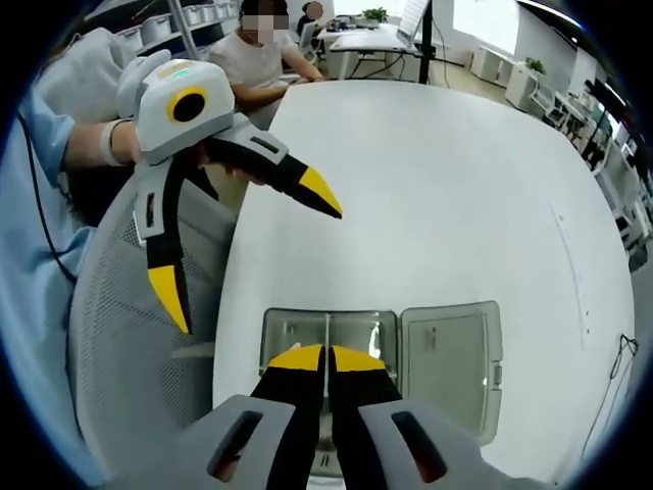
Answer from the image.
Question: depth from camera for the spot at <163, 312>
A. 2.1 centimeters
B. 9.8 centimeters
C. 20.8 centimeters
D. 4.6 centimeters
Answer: C

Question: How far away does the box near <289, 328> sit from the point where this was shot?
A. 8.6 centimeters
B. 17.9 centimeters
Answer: B

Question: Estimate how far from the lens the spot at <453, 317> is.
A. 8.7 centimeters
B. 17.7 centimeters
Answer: B

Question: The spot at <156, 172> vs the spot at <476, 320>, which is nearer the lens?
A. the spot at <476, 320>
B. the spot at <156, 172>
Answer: B

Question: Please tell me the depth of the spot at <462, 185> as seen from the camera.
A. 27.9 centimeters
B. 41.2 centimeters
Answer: A

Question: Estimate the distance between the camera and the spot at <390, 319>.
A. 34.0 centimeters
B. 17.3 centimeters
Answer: B

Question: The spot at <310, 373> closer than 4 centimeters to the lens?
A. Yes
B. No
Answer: B

